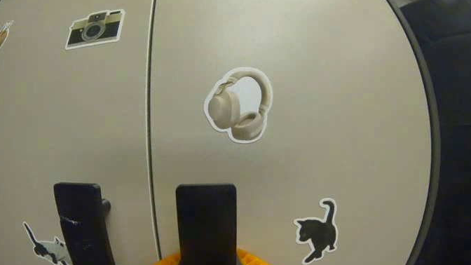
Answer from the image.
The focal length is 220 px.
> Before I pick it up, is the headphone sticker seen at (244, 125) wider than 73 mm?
no
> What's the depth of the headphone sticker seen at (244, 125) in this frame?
I'd estimate 13.9 cm.
